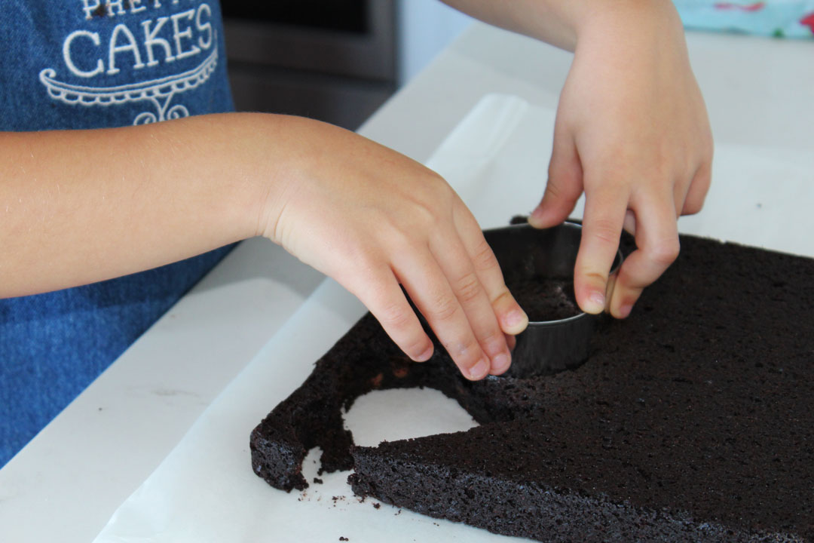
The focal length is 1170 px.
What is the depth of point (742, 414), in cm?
43.2
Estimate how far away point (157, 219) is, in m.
0.416
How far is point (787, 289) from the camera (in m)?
0.496
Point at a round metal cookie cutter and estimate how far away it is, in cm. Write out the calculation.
Pixel: (543, 265)
Edges: (532, 227), (557, 372)
Span in the image = √((557 - 532)² + (372 - 227)²) = 147 px
True span ≈ 6.0 cm
Depth = focal length × true span / span in the image = 1170 × 6.0 / 147 = 47.8 cm
